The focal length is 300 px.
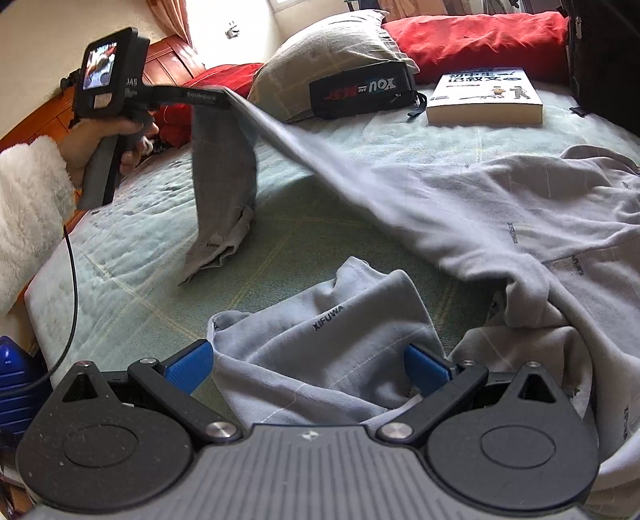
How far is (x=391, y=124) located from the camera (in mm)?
406

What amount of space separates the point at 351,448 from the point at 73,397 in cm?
7.8

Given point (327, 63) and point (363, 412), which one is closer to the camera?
point (363, 412)

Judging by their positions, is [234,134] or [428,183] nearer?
[428,183]

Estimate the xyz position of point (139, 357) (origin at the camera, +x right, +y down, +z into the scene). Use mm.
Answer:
(-162, 78, 241)

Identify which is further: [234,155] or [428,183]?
[234,155]

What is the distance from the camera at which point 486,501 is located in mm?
33

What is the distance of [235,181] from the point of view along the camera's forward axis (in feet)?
1.028

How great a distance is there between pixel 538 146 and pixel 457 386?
329 mm

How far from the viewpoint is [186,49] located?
1.203m

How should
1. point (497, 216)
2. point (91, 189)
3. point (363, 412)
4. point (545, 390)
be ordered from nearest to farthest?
point (545, 390), point (363, 412), point (497, 216), point (91, 189)

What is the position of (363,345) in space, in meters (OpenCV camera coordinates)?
(0.025, 0.033, 0.136)

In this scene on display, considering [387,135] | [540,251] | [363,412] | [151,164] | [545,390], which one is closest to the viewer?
[545,390]

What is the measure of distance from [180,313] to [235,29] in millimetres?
2232

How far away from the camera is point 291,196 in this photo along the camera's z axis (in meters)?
0.328

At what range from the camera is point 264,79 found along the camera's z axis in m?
0.606

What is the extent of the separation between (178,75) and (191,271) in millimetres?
1500

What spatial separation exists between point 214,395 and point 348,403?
10.9cm

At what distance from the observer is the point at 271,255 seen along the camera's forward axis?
271 mm

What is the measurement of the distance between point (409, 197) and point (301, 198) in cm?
12.7

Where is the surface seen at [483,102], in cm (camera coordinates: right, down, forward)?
(24.3, -24.2, 31.4)

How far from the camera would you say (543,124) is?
0.887 feet

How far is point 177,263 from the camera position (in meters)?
0.333
